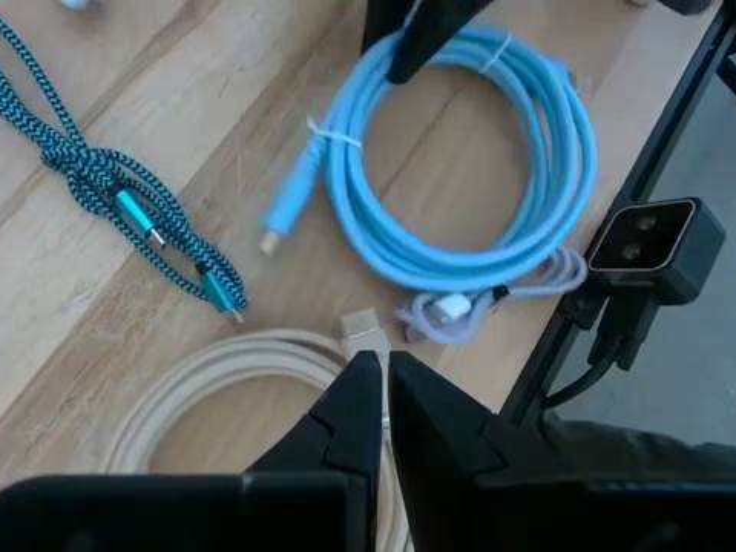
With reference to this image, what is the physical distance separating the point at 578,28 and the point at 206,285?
25.4 centimetres

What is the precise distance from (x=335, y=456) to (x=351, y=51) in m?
0.218

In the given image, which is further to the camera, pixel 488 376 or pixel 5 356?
pixel 488 376

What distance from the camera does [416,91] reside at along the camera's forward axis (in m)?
0.248

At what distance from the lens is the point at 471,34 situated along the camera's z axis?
0.243 metres

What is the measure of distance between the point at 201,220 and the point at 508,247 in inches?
5.52

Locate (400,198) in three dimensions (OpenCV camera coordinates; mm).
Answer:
(15, -37, 241)

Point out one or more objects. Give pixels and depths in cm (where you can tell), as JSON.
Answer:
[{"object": "beige coil", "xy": [223, 422], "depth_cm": 20.2}, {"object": "teal braided cable", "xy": [117, 184]}]

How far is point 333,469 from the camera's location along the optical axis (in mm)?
58

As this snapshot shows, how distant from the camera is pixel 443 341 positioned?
224 millimetres

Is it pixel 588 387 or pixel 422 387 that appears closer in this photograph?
pixel 422 387

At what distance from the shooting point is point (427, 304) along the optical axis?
0.751ft

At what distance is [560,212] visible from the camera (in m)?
0.240

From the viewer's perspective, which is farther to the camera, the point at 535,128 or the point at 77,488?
the point at 535,128

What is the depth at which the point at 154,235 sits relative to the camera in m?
0.190

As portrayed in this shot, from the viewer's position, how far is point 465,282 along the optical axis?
0.227 meters

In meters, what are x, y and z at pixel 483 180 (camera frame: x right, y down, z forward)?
(0.059, -0.049, 0.260)

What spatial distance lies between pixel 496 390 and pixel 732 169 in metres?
1.777
